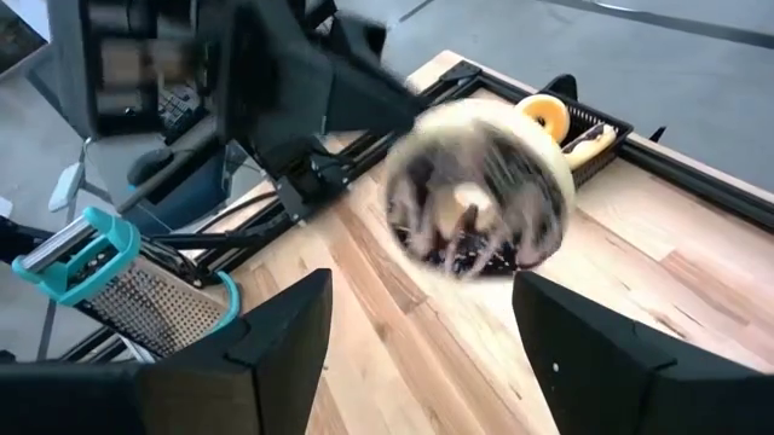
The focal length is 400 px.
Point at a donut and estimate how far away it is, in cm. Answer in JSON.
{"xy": [541, 106], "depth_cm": 52.7}
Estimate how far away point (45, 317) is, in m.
2.38
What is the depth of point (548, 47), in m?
2.21
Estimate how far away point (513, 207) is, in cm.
15.1
